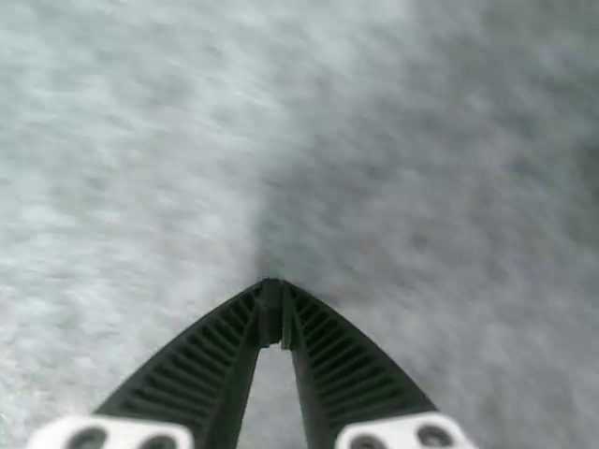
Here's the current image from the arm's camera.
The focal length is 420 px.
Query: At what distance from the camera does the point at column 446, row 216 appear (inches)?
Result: That's 4.5 inches.
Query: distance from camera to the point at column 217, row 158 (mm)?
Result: It's about 108 millimeters away.
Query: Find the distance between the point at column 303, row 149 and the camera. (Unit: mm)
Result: The depth is 107 millimeters.
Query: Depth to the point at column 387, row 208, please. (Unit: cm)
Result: 11.2 centimeters, roughly.
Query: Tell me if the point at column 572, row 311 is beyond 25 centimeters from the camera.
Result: No.
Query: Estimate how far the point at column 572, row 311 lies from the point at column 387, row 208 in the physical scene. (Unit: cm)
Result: Around 6.3 centimeters.
